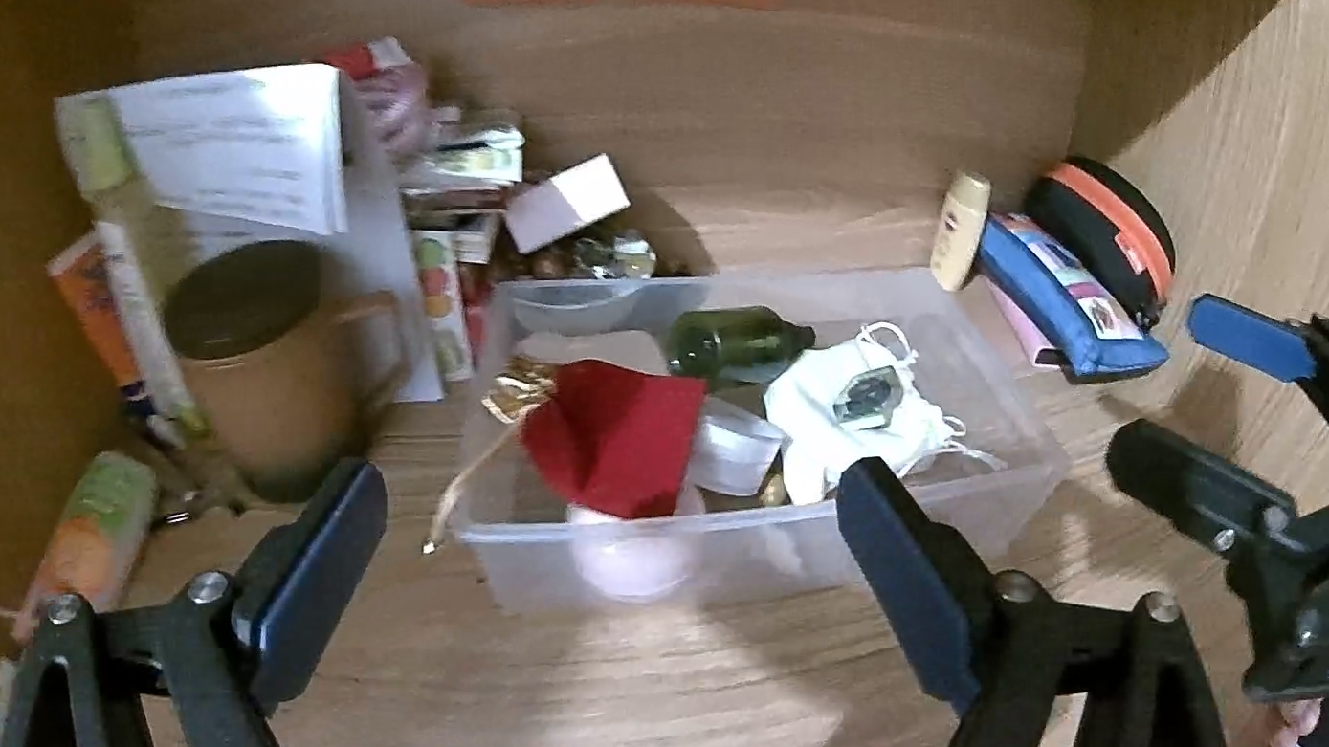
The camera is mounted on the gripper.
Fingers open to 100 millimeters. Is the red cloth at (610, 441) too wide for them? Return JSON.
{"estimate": false}
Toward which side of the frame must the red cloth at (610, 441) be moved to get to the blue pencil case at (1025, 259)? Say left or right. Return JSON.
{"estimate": "right"}
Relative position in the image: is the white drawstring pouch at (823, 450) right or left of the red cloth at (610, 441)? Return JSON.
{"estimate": "right"}
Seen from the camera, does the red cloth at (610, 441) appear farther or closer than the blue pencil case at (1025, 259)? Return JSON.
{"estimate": "closer"}
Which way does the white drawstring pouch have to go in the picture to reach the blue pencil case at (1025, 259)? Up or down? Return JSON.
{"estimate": "up"}
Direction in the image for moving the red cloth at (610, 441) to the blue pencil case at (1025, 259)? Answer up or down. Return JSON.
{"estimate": "up"}
